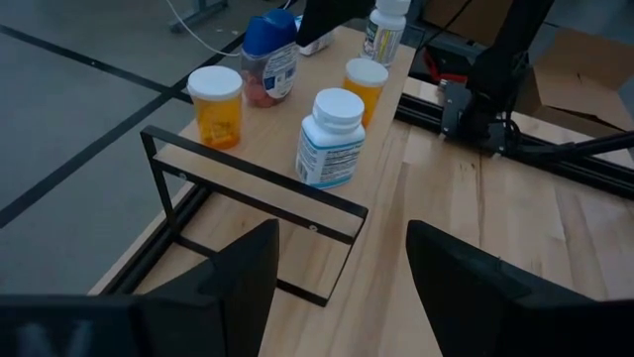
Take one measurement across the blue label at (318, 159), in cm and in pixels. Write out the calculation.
Physical span ≈ 5.2 cm
Edge pixels: (297, 155), (354, 168)
Span in the image = √((354 - 297)² + (168 - 155)²) = 58 px
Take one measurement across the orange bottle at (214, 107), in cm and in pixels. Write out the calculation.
Physical span ≈ 4.0 cm
Edge pixels: (194, 107), (241, 107)
Span in the image = 241 - 194 = 47 px
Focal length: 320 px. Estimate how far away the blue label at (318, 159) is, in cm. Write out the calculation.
Depth = focal length × physical span / span in the image = 320 × 5.2 / 58 = 28.7 cm
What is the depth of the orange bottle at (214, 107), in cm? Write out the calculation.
Depth = focal length × physical span / span in the image = 320 × 4.0 / 47 = 27.2 cm
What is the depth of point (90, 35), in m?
2.20
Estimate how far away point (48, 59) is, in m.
1.95
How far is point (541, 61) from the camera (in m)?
2.24
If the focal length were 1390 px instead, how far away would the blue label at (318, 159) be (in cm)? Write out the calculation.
Depth = focal length × physical span / span in the image = 1390 × 5.2 / 58 = 124.6 cm
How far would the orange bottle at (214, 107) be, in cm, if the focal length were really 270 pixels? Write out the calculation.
Depth = focal length × physical span / span in the image = 270 × 4.0 / 47 = 23.0 cm
